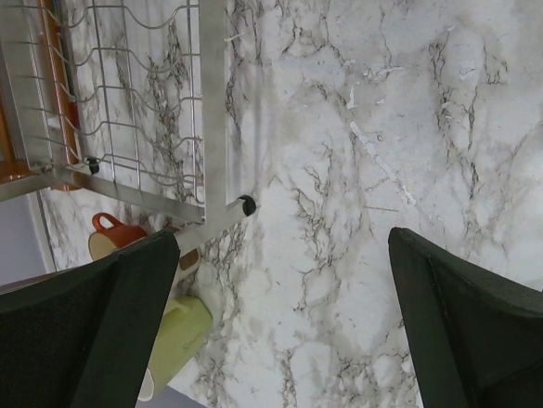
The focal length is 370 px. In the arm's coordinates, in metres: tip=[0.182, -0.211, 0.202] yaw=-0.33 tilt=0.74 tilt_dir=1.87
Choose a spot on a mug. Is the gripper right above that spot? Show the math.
Mug: at (187, 323)
Where the gripper would land: (395, 153)
Gap right in the image ≈ -0.226 m
Gap up in the image ≈ -0.224 m
Image right, in the arm's axes = (cos(yaw), sin(yaw)) = (cos(-0.33), sin(-0.33)) = (0.946, -0.324)
Image up, in the arm's axes = (-sin(yaw), cos(yaw)) = (0.324, 0.946)
Move = gap right × image right + gap up × image up = -0.226 × (0.946, -0.324) + (-0.224) × (0.324, 0.946) = (-0.286, -0.139) m
Goal = tip + move = (0.182, -0.211) + (-0.286, -0.139) = (-0.104, -0.350) m
Distance to move = √((-0.286)² + (-0.139)²) = 0.318 m
Lined up (within 0.02 m)? 0.318 ≥ 0.02, so no
